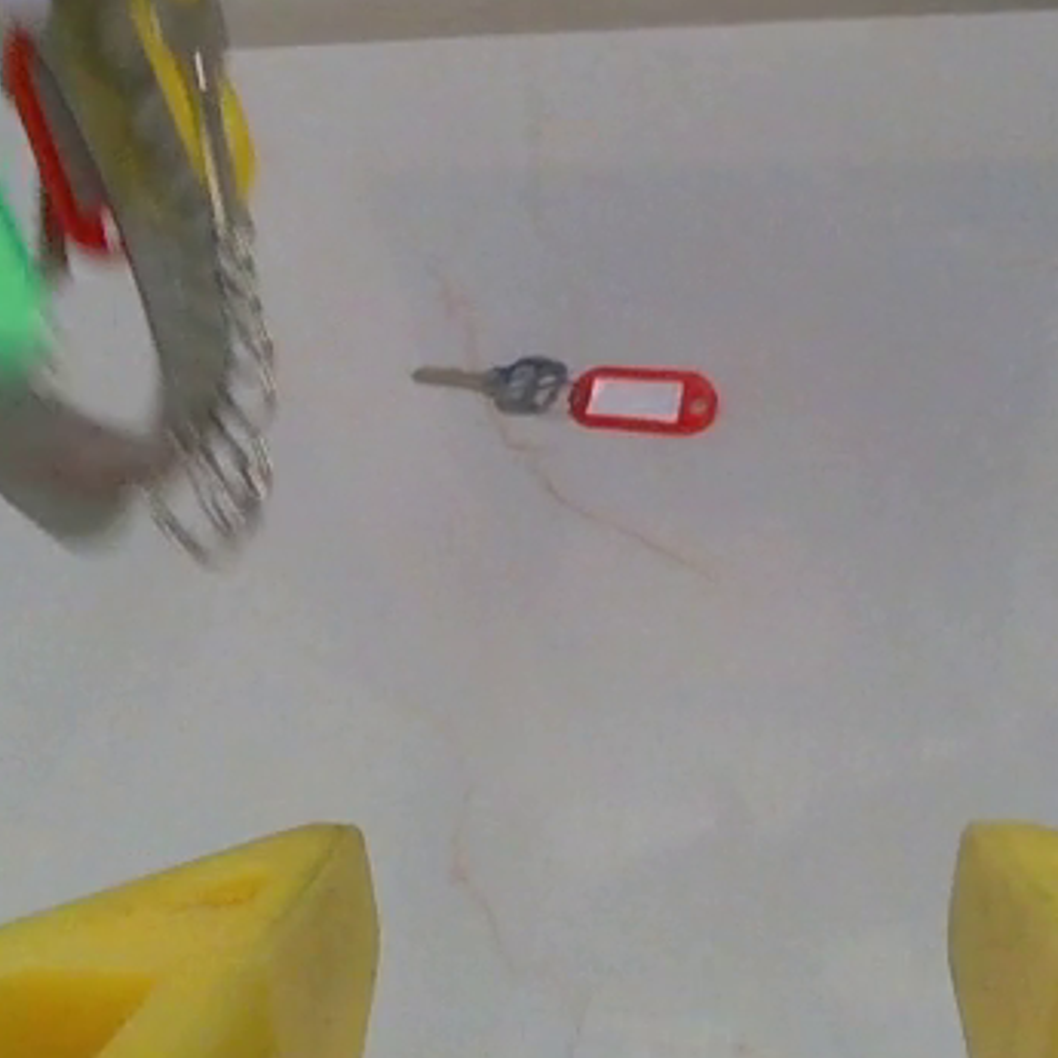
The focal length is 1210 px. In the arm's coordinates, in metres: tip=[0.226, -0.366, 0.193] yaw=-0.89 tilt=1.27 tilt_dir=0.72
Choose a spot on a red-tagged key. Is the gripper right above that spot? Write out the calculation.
Red-tagged key: at (636, 400)
Going straight down, the gripper lands: below the picture
Gap right in the picture ≈ -0.030 m
Gap up in the picture ≈ 0.243 m
Picture right, in the arm's axes = (cos(yaw), sin(yaw)) = (cos(-0.89), sin(-0.89)) = (0.629, -0.777)
Picture up, in the arm's axes = (-sin(yaw), cos(yaw)) = (0.777, 0.629)
Move = gap right * picture right + gap up * picture up = -0.030 * (0.629, -0.777) + 0.243 * (0.777, 0.629) = (0.170, 0.176) m
New position = tip + move = (0.226, -0.366) + (0.170, 0.176) = (0.396, -0.190) m
Length of the move = sqrt(0.170^2 + 0.176^2) = 0.245 m
Lined up (within 0.02 m)? 0.245 >= 0.02, so no
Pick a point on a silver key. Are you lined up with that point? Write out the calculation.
Silver key: at (529, 384)
Going straight down, the gripper lands: below the picture
Gap right in the picture ≈ -0.065 m
Gap up in the picture ≈ 0.258 m
Picture right, in the arm's axes = (cos(yaw), sin(yaw)) = (cos(-0.89), sin(-0.89)) = (0.629, -0.777)
Picture up, in the arm's axes = (-sin(yaw), cos(yaw)) = (0.777, 0.629)
Move = gap right * picture right + gap up * picture up = -0.065 * (0.629, -0.777) + 0.258 * (0.777, 0.629) = (0.160, 0.213) m
New position = tip + move = (0.226, -0.366) + (0.160, 0.213) = (0.386, -0.153) m
Length of the move = sqrt(0.160^2 + 0.213^2) = 0.266 m
Lined up (within 0.02 m)? 0.266 >= 0.02, so no
